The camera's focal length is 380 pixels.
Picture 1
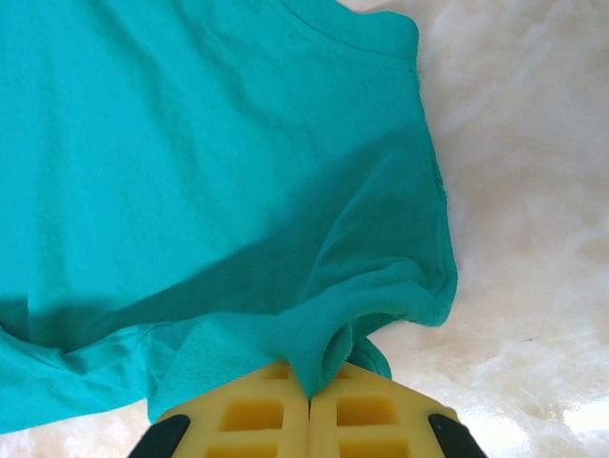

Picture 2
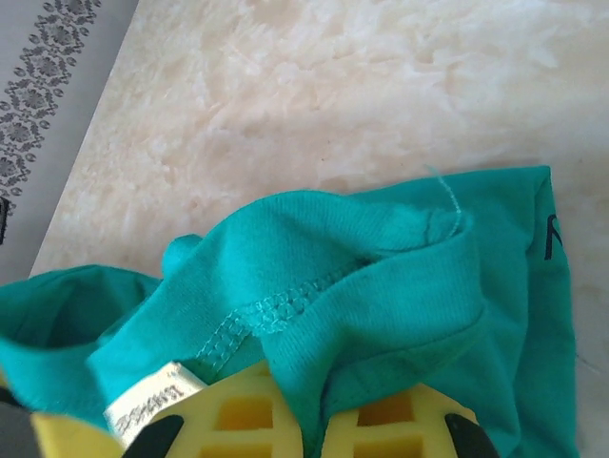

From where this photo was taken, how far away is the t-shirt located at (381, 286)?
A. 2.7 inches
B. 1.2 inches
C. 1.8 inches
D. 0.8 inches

A. 2.7 inches

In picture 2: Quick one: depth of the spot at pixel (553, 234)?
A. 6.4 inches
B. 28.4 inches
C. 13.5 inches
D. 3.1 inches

A. 6.4 inches

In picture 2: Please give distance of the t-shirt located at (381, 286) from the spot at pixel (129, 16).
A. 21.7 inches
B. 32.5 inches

B. 32.5 inches

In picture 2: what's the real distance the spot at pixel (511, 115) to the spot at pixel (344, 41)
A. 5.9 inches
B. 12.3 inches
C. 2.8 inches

A. 5.9 inches

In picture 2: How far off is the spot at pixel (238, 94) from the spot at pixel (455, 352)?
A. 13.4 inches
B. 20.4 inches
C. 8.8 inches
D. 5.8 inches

A. 13.4 inches

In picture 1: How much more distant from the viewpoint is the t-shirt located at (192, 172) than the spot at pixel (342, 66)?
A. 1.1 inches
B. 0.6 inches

A. 1.1 inches

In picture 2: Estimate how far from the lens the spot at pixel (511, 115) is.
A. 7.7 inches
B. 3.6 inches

A. 7.7 inches

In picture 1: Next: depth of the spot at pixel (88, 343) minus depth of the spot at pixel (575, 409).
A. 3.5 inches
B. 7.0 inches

A. 3.5 inches

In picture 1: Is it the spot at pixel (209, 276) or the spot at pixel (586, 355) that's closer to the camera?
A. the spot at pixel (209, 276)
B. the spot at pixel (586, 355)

B. the spot at pixel (586, 355)

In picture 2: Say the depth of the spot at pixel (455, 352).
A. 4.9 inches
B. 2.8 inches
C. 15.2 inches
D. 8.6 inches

B. 2.8 inches

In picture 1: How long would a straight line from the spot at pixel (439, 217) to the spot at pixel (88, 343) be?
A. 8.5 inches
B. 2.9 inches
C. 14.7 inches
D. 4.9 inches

A. 8.5 inches

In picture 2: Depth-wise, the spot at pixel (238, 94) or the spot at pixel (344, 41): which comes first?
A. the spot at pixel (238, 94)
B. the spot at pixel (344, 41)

B. the spot at pixel (344, 41)

